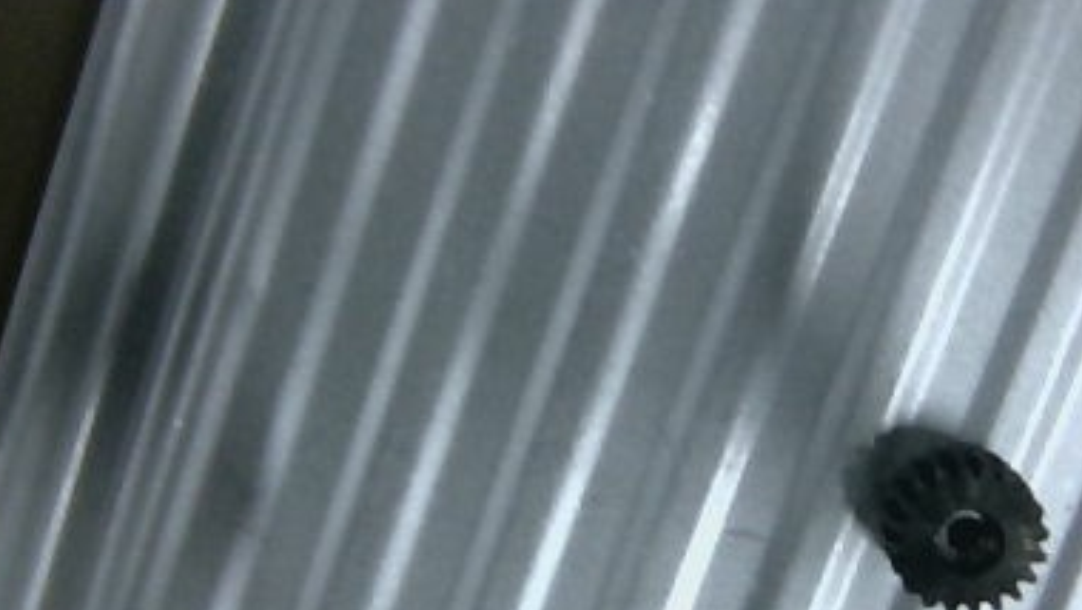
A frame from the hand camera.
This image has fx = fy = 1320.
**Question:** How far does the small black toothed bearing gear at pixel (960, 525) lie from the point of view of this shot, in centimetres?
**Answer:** 18

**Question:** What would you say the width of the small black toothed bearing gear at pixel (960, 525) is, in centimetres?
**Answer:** 2

